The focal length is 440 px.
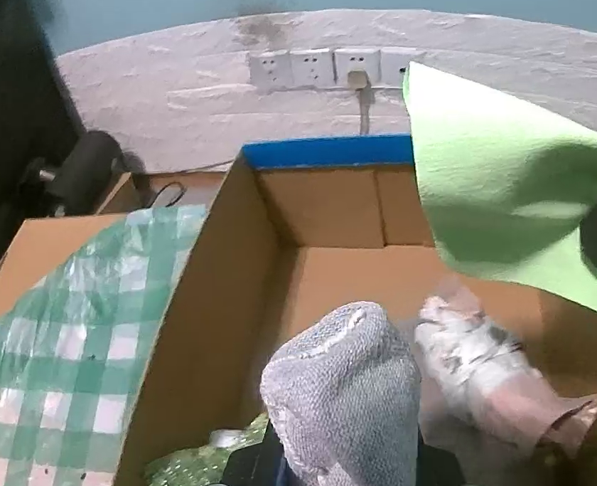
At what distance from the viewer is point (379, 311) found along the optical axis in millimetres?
97

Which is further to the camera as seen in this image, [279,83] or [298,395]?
[279,83]

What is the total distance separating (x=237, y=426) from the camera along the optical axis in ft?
0.940

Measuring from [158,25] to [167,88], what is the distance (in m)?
0.153

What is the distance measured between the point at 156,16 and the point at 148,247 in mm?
606

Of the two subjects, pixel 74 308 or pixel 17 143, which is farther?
pixel 17 143

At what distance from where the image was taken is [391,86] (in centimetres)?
79.6

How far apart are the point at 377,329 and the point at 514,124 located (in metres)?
0.059

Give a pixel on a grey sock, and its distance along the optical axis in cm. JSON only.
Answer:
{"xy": [342, 425], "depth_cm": 7.5}

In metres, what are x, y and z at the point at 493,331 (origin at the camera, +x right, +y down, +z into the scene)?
(0.103, 0.045, 0.210)

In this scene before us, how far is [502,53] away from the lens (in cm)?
68.2

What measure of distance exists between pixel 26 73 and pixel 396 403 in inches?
41.40

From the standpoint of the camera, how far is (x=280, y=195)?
34.5cm

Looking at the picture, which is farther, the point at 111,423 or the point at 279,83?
the point at 279,83

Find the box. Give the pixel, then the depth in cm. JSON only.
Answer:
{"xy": [229, 275], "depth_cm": 29.5}

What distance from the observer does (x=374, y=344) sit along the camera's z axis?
88 mm

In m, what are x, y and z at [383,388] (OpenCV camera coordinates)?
(0.017, 0.030, 0.084)

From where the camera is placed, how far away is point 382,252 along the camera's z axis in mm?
362

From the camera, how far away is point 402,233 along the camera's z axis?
13.78 inches
